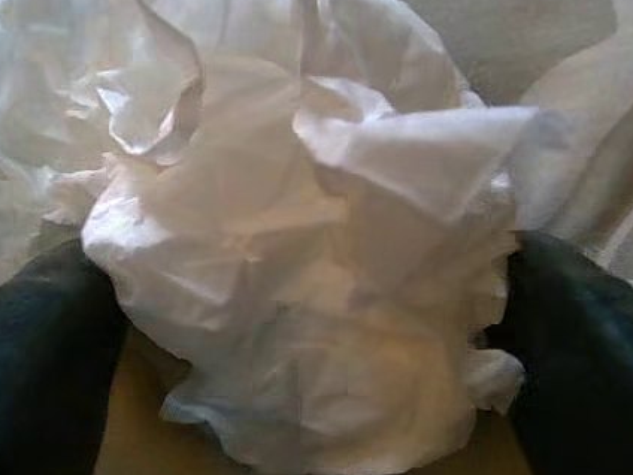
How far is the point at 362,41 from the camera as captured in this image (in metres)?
0.083

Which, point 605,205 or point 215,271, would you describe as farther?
point 605,205

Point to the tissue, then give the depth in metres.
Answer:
[300,212], 0.079 metres

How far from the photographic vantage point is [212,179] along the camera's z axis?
7.9 cm

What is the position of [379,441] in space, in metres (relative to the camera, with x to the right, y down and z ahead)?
(0.009, 0.029, 0.085)

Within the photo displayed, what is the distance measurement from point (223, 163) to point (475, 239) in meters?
0.035

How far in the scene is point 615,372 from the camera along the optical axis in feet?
0.225

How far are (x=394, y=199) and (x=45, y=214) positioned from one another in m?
0.054

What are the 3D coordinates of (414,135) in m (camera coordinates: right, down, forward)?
(0.012, -0.012, 0.073)

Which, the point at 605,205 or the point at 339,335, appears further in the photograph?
the point at 605,205

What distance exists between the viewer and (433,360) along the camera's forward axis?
8.5 centimetres

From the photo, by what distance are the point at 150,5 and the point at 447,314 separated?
2.32 inches

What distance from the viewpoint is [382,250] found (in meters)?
0.079

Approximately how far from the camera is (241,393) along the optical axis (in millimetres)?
87

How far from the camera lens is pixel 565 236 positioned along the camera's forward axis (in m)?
0.111

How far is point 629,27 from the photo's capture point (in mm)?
107
